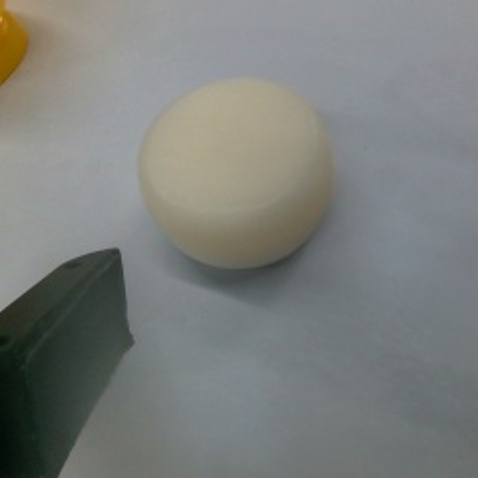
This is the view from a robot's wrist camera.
Query: Can I get the width of the ball? [centimeters] Leave out the unit.
Result: 6.5
